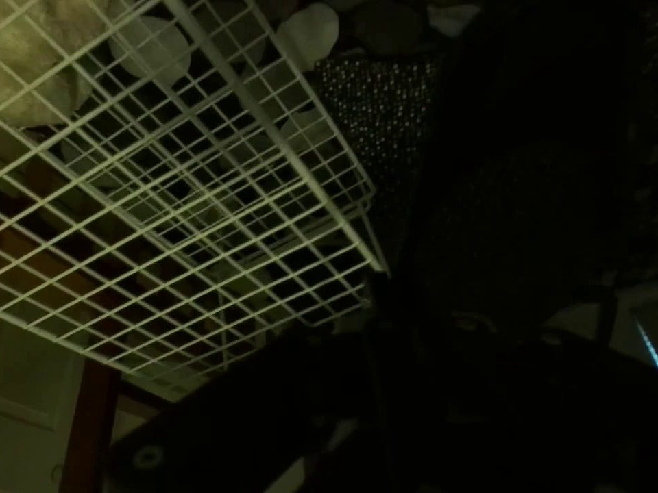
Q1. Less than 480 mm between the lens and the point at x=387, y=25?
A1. nope

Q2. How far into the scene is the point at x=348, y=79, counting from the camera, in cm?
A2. 63 cm

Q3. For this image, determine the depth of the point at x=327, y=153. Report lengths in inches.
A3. 25 in

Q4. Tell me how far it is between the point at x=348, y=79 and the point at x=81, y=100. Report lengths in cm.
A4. 32 cm

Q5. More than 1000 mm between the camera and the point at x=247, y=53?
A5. nope

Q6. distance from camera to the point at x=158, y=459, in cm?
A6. 8 cm

